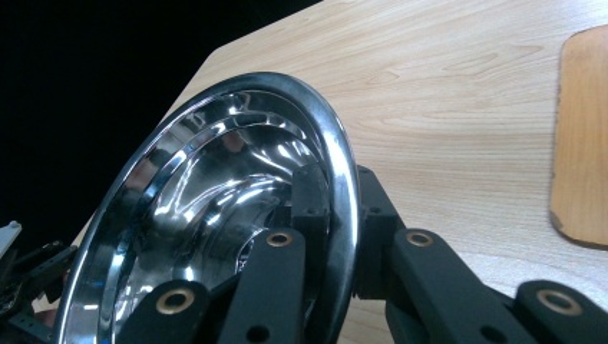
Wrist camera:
camera range to the bowl seen at (215, 208): 0.183 metres
deeper of the surface at (383, 23) and the surface at (32, 156): the surface at (32, 156)
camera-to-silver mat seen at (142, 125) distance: silver mat not found
